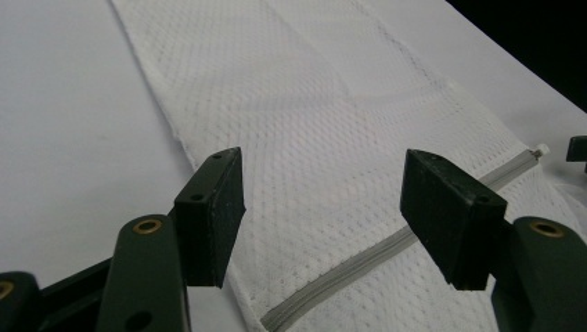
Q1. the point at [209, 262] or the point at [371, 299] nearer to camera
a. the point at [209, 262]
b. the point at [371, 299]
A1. a. the point at [209, 262]

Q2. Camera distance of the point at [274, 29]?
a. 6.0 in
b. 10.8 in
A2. b. 10.8 in

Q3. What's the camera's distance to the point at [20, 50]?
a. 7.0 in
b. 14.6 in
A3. a. 7.0 in

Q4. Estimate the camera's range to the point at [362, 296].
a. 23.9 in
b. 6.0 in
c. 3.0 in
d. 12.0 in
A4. b. 6.0 in

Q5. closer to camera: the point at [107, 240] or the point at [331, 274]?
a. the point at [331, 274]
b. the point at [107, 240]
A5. b. the point at [107, 240]

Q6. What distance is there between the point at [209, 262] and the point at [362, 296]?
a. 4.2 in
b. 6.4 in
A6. a. 4.2 in

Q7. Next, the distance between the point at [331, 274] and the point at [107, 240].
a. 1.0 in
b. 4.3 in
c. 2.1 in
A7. b. 4.3 in

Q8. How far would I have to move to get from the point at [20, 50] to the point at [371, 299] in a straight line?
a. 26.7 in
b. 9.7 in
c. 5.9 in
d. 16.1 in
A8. b. 9.7 in

